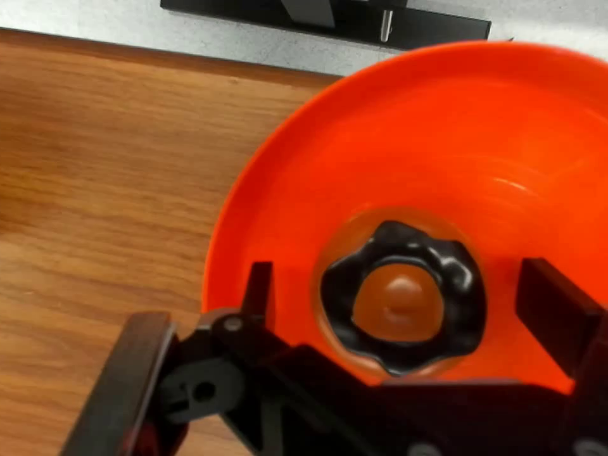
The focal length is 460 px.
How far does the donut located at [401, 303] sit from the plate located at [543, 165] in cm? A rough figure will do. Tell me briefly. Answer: roughly 7 cm
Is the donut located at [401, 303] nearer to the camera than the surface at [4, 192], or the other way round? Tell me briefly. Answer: Closer: the donut located at [401, 303]
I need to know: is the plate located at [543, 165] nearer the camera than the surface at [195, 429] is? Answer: Yes.
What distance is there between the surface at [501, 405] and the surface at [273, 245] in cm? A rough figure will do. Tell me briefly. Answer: Estimated: 10 cm.
